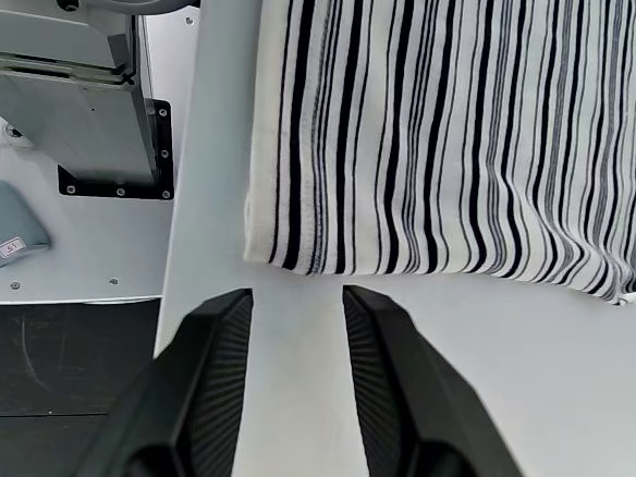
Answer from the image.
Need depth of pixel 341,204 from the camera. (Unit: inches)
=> 5.1
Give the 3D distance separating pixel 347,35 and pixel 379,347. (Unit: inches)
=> 4.8
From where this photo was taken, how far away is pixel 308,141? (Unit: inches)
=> 5.1
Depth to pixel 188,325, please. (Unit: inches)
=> 2.8
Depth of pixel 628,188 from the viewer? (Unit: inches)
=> 7.0
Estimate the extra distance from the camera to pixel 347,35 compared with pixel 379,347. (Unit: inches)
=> 2.6
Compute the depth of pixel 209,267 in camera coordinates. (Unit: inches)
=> 4.8
